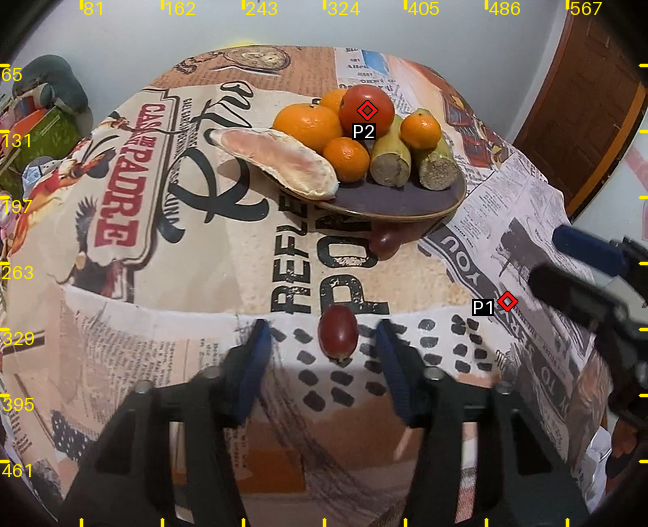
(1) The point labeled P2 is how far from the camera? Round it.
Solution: 17 centimetres
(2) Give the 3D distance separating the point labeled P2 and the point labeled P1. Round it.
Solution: 19 centimetres
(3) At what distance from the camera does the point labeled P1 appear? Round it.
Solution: 16 centimetres
